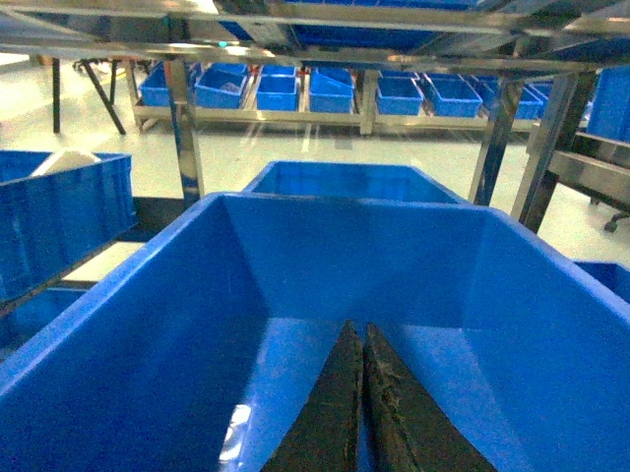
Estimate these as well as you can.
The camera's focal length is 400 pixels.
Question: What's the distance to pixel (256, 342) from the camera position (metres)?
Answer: Roughly 0.489 metres.

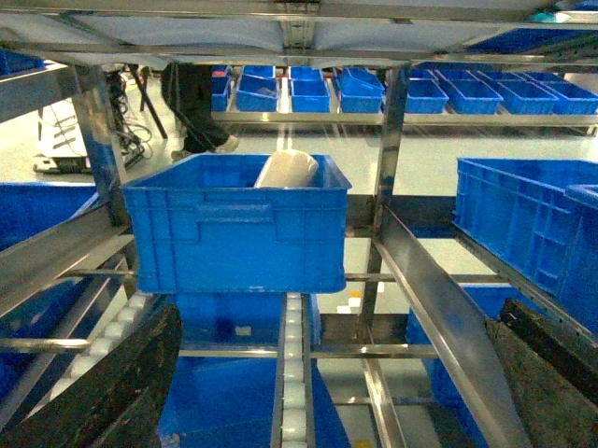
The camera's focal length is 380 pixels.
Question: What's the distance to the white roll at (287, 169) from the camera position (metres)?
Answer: Roughly 0.810 metres.

